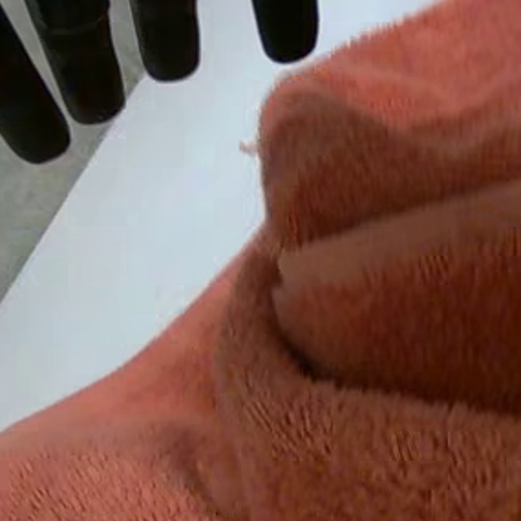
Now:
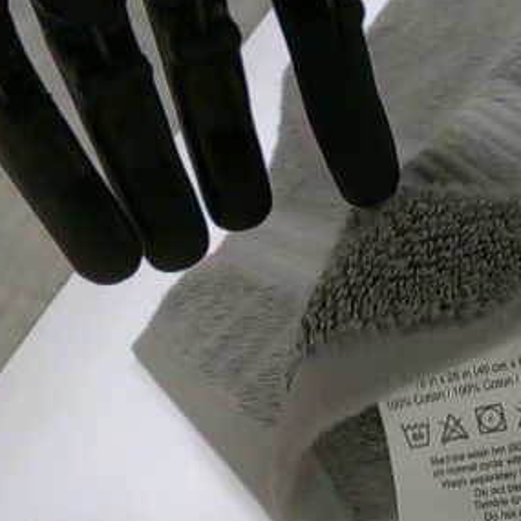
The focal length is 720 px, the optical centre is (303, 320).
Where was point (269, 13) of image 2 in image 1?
hidden
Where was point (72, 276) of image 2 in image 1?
out of view
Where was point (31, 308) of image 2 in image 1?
out of view
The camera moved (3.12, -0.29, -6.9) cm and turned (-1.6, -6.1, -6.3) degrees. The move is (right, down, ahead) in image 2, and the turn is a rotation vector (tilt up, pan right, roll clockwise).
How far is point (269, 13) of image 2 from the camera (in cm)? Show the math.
Same point in image 1: hidden, so can't triangulate
Estimated depth ~ 64.9 cm
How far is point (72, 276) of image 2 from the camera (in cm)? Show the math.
Same point in image 1: out of view, so can't triangulate
Estimated depth ~ 59.4 cm
